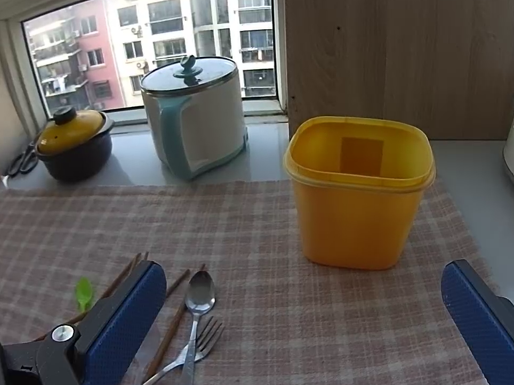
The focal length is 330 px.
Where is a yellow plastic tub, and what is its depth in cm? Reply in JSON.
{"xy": [336, 184], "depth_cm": 28.5}
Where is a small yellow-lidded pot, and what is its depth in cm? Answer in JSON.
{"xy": [75, 146], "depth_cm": 46.8}
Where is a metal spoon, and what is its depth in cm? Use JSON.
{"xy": [199, 300], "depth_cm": 32.3}
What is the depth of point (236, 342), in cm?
29.2
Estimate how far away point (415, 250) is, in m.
0.388
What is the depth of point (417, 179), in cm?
27.8
